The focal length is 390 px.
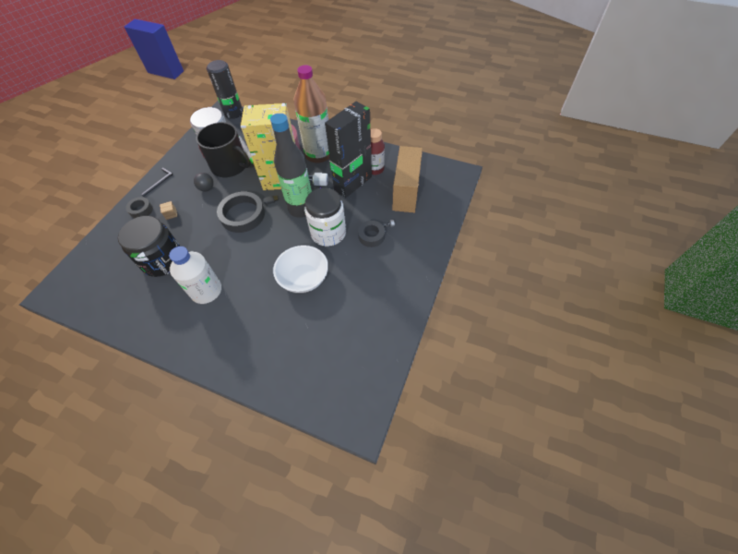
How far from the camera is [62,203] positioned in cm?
219.0

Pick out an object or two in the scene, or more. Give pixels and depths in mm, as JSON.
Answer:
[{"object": "jar", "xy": [325, 216], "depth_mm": 748}, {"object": "box", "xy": [407, 179], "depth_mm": 816}, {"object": "mug", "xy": [225, 155], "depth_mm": 893}]

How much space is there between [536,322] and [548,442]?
19.64 inches

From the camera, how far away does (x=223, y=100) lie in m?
1.011

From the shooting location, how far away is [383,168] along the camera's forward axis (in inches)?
36.81

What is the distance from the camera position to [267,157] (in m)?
0.838

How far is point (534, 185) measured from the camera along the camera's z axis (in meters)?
2.174

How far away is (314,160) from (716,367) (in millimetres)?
1813

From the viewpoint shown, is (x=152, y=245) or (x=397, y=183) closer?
(x=152, y=245)

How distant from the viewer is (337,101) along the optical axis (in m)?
2.619

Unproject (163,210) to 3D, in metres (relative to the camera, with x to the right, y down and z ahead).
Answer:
(-0.449, -0.146, 0.861)

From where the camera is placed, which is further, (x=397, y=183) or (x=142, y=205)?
(x=142, y=205)

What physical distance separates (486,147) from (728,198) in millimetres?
1284

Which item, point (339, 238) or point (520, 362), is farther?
point (520, 362)

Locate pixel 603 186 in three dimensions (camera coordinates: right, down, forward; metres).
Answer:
(1.286, -0.493, 2.154)

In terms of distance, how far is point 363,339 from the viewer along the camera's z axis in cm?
71.6

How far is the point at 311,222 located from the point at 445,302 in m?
1.154

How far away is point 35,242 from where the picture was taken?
2049mm
